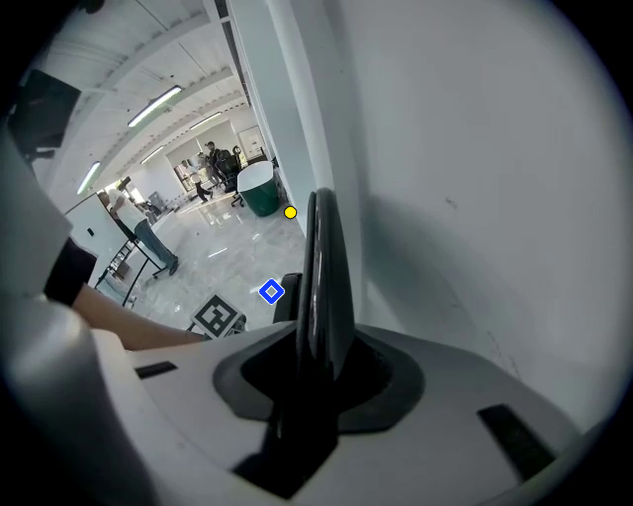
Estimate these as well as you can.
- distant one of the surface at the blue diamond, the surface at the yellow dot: The surface at the yellow dot.
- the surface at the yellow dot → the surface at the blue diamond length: 129 centimetres.
